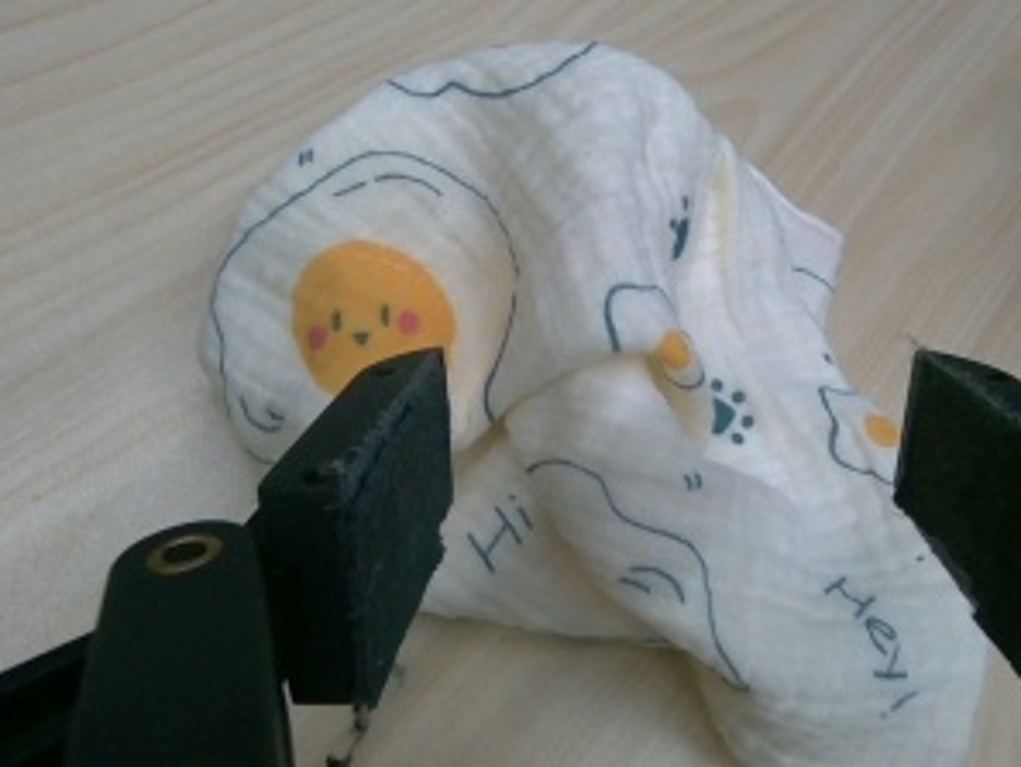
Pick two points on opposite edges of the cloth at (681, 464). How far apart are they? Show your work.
True size ≈ 18.1 cm
Edge pixels: (318, 135), (970, 726)
Apparent size = √((970 - 318)² + (726 - 135)²) = 880 px
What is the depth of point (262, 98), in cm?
19.3
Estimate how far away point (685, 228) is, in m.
0.172
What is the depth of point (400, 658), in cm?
15.0
